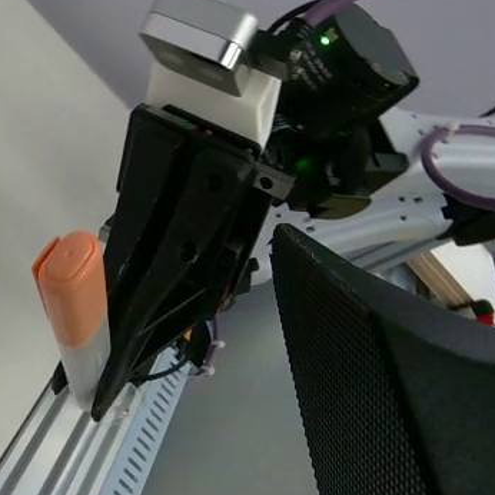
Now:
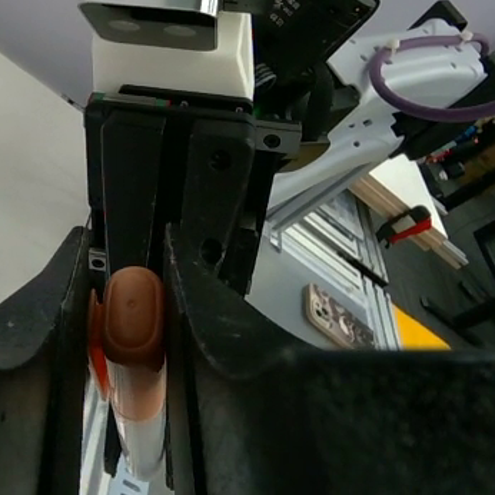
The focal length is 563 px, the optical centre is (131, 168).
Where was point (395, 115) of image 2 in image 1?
[446, 197]
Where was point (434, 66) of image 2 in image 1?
[490, 155]
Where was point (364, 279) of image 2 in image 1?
hidden
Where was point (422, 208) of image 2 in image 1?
[486, 303]
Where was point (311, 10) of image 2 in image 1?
[341, 81]
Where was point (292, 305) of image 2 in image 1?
hidden
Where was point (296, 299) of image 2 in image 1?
hidden
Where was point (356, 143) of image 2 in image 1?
[403, 217]
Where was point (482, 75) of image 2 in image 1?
out of view
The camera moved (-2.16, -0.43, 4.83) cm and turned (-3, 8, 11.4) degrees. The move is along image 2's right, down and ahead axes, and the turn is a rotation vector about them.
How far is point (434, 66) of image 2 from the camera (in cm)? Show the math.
Same point in image 1: (490, 155)
Lens distortion: too large to triangulate
Estimated depth ≈ 41.1 cm
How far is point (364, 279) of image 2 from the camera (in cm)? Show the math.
Same point in image 1: hidden, so can't triangulate
Estimated depth ≈ 96.8 cm
